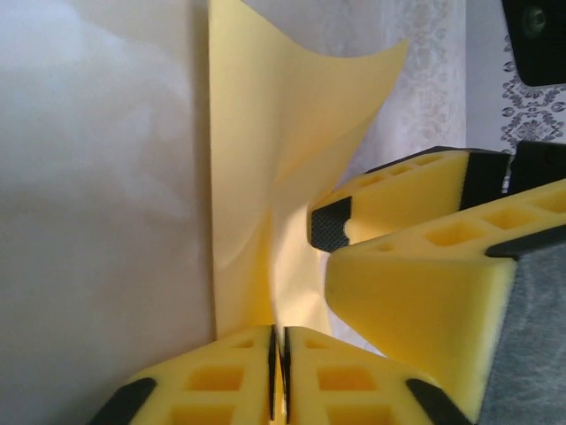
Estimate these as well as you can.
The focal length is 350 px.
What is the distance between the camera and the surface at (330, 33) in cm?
Approximately 13 cm.

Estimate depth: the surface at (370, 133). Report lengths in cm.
Approximately 17 cm.

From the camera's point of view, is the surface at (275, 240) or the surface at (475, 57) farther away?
The surface at (475, 57).

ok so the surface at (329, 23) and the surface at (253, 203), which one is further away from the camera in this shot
The surface at (329, 23).

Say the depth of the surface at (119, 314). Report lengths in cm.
Approximately 7 cm.

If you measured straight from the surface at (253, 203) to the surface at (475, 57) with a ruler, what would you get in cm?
Approximately 52 cm.

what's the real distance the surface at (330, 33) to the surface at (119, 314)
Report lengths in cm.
Approximately 12 cm.

